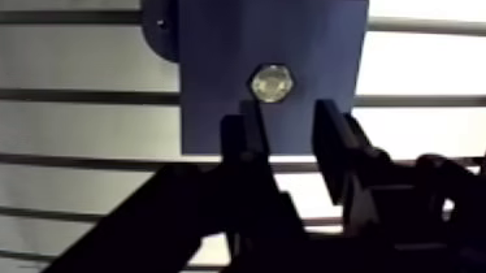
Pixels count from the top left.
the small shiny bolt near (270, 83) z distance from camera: 20.0 cm
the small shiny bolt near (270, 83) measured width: 1.7 cm
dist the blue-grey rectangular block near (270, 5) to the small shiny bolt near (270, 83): 3.3 cm
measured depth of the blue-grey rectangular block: 18.7 cm
